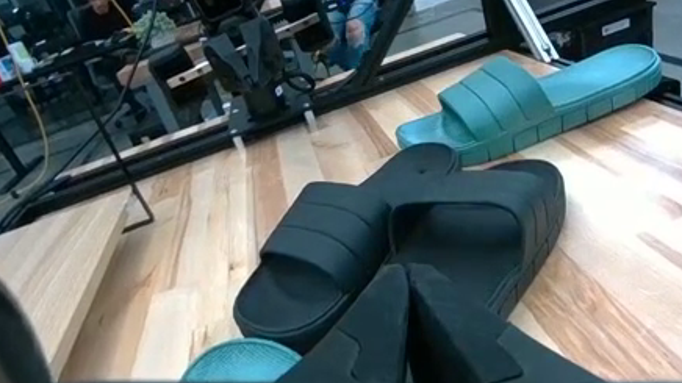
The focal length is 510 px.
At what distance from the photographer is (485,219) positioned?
344mm

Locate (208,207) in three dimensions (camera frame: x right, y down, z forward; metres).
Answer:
(-0.149, 0.018, 0.580)

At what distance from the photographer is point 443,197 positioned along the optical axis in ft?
1.086

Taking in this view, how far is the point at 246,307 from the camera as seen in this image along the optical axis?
34.2cm

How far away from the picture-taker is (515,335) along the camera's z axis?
2.70 inches

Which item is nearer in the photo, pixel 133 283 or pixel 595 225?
pixel 595 225

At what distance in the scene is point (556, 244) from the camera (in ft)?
1.130

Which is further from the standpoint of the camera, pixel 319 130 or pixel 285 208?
pixel 319 130

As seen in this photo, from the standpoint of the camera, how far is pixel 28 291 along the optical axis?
0.424 metres

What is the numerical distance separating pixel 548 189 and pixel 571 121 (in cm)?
17.2

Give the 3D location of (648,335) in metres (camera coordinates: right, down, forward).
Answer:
(0.163, 0.076, 0.259)

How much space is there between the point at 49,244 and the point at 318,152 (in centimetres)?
30.1

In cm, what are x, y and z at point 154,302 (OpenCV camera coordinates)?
(-16.1, 9.6, 44.1)

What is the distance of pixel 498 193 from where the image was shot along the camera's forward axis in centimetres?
31.5

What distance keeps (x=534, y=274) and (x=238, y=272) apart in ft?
0.801

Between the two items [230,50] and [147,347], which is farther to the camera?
[230,50]

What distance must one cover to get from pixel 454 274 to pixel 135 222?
431 millimetres

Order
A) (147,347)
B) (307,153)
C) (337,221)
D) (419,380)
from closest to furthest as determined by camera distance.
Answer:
(419,380) → (337,221) → (147,347) → (307,153)

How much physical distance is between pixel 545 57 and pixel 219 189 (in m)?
0.457

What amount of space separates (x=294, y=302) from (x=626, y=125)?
0.341m

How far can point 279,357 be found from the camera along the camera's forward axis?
29.3 centimetres

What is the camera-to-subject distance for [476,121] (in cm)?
46.1

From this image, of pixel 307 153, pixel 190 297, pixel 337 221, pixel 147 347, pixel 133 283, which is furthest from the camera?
pixel 307 153
